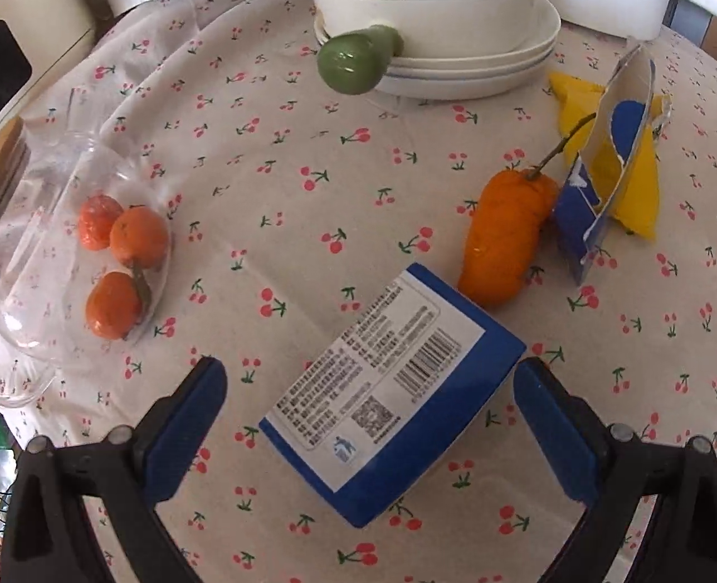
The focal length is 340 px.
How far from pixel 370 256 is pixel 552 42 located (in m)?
0.172

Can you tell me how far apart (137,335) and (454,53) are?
23.6 cm

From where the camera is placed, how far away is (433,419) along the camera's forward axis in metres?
0.108

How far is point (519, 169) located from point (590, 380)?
4.54 inches

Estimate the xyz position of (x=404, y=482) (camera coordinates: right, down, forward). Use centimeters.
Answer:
(1.5, 6.5, 10.3)

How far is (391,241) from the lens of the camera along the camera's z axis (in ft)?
0.529

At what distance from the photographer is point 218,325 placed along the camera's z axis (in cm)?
16.3

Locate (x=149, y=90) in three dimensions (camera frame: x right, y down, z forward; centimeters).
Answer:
(-16.4, -15.1, 19.4)

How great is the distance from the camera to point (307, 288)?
161 millimetres

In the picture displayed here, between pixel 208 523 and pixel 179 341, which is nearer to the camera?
pixel 208 523

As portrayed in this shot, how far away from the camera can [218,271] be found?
0.571 feet

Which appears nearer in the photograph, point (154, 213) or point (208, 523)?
point (208, 523)

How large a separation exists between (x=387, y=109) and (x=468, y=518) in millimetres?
223

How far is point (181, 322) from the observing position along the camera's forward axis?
168 mm

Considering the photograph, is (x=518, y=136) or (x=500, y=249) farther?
(x=518, y=136)

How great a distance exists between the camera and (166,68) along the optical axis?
19.4 centimetres

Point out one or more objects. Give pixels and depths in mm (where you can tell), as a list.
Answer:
- yellow wrapper (638,188): 126 mm
- white label (393,400): 113 mm
- glass jar (33,249)
- torn blue carton (604,177)
- orange gourd (507,238): 127 mm

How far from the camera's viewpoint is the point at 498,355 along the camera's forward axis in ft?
0.365
